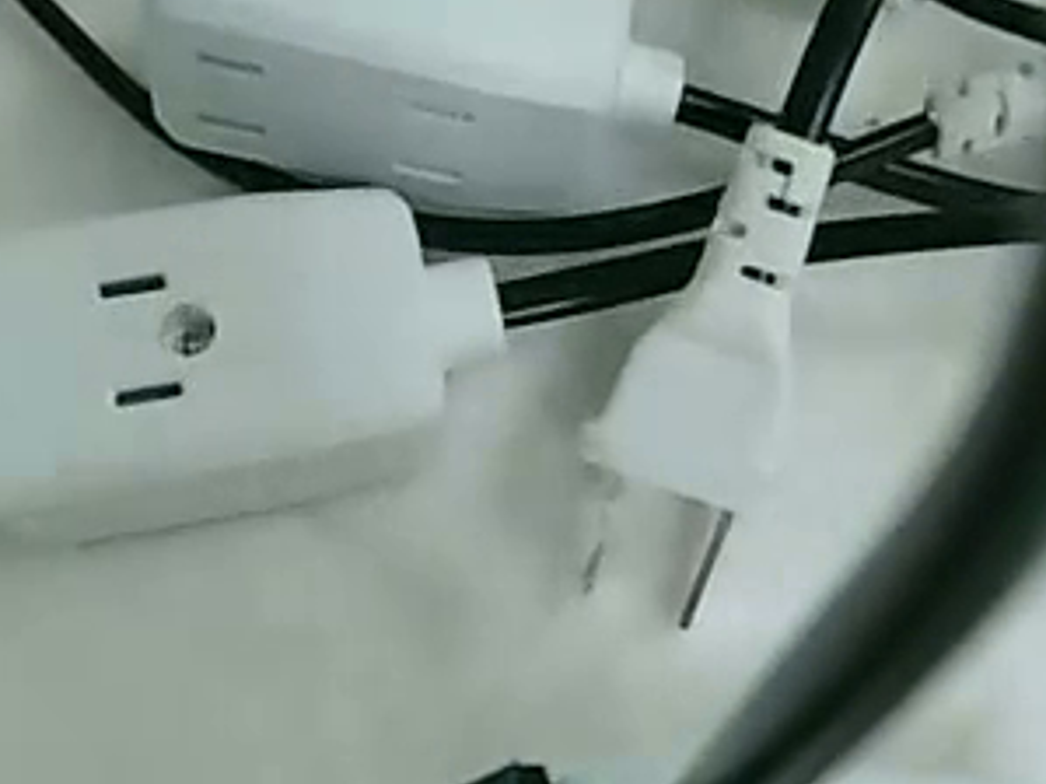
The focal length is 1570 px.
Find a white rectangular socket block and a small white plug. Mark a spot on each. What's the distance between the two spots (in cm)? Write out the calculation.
White rectangular socket block: at (341, 29), depth: about 15.8 cm
Small white plug: at (690, 428), depth: about 16.8 cm
Difference across the image: about 5.2 cm
Depth difference = 16.8 - 15.8 = 1.0 cm
Straight-line distance = sqrt(difference across the image^2 + depth difference^2) = sqrt(5.2^2 + 1.0^2) = 5.3 cm
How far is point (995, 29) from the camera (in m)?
0.19
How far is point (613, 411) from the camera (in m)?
0.17
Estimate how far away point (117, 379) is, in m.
0.16
